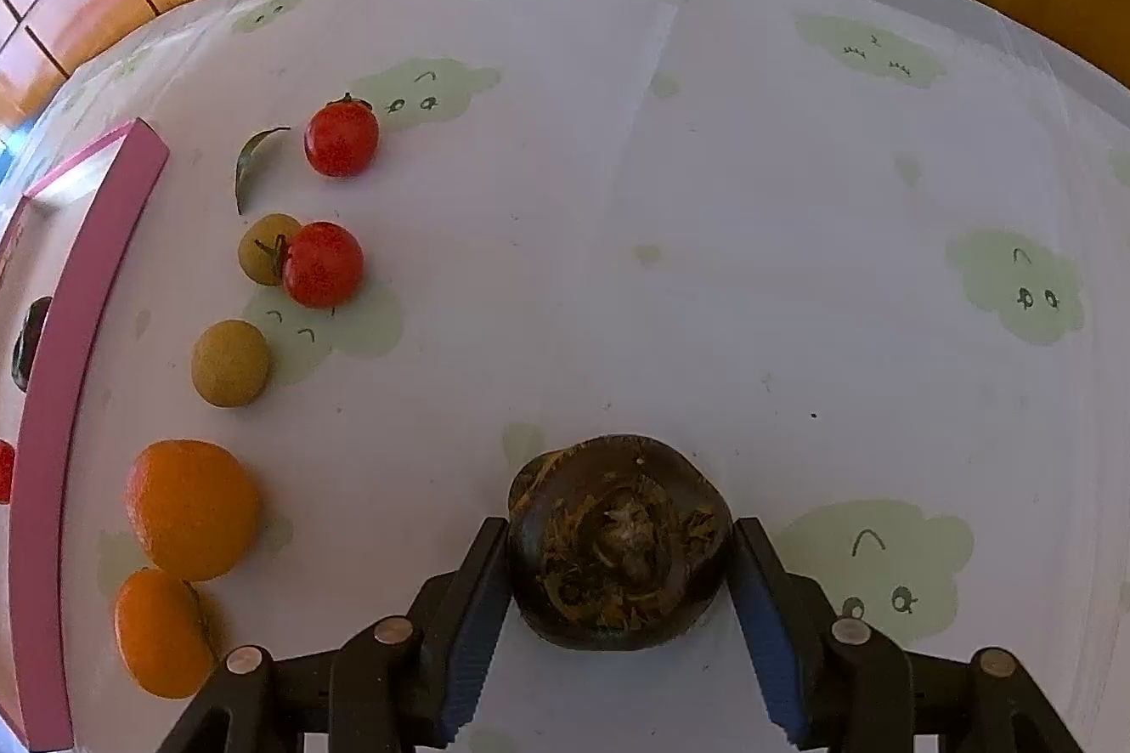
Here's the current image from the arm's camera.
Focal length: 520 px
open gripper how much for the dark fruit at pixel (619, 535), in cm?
Roughly 5 centimeters.

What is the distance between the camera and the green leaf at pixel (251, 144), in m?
Roughly 0.16 meters from the viewpoint.

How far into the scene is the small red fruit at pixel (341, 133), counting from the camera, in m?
The small red fruit at pixel (341, 133) sits about 0.15 meters away.

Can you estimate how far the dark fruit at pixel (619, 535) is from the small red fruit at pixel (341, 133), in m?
About 0.16 meters, straight-line.

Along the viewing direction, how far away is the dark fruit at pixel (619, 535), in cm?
Around 10 centimeters.

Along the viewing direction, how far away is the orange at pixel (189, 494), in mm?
96 millimeters from the camera.

